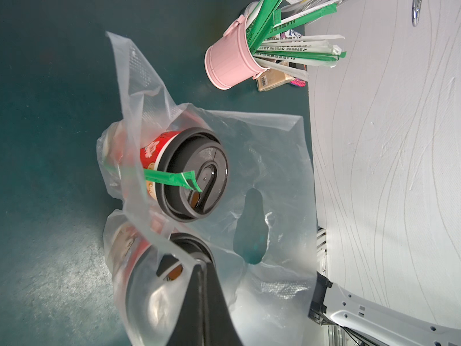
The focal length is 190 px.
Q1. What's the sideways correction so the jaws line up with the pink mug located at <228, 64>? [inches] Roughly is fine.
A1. right: 2

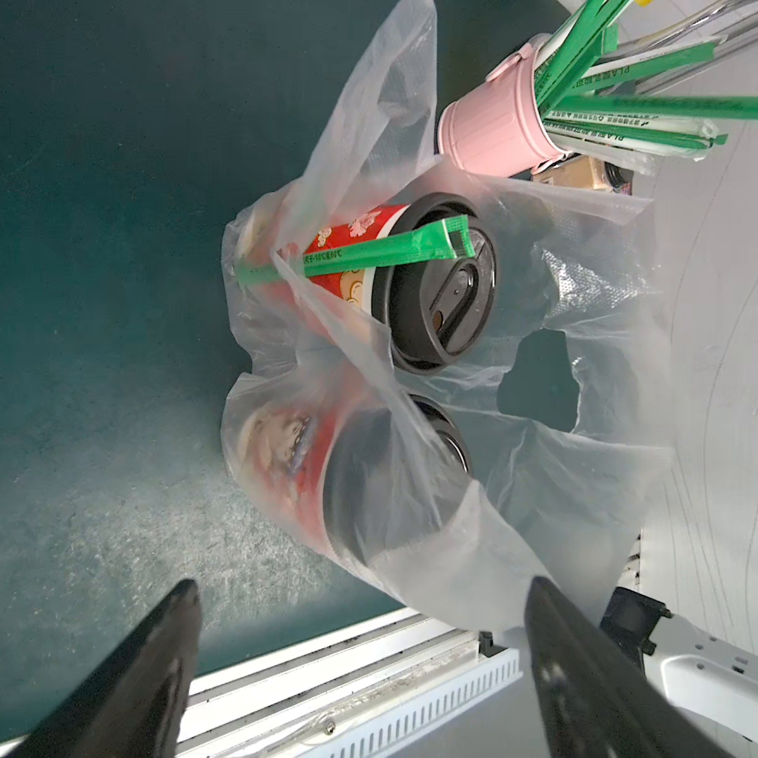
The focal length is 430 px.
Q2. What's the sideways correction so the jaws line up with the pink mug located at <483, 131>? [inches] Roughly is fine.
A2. right: 5

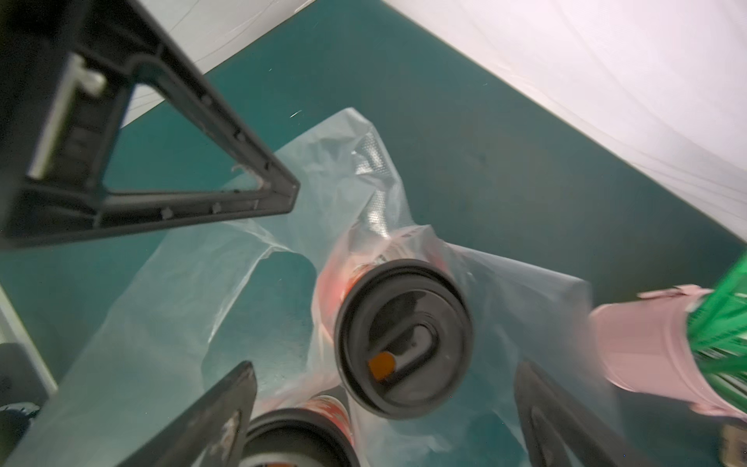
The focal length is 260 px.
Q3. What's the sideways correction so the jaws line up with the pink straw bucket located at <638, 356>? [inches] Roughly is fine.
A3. right: 11

